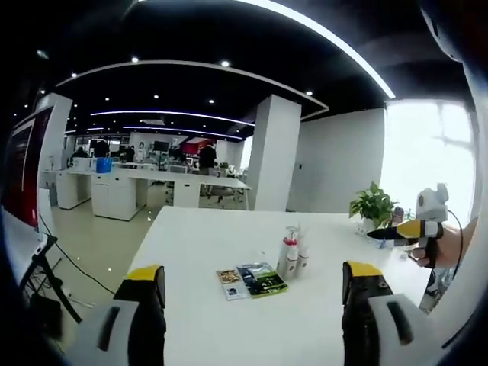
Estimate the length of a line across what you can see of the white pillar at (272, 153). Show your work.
Actual size ≈ 86.3 cm
Endpoints: (252, 150), (295, 157)
Size in the image = √((295 − 252)² + (157 − 150)²) = 44 px
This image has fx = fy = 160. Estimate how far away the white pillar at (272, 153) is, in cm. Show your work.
Distance from the camera = focal length × actual size ÷ size in the image = 160 × 86.3 ÷ 44 = 313.8 cm
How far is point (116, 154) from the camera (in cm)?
358.7
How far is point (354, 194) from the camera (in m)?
2.349
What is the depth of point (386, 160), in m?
1.795
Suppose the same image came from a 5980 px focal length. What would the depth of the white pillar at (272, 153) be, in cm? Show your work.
Distance from the camera = focal length × actual size ÷ size in the image = 5980 × 86.3 ÷ 44 = 11729.0 cm
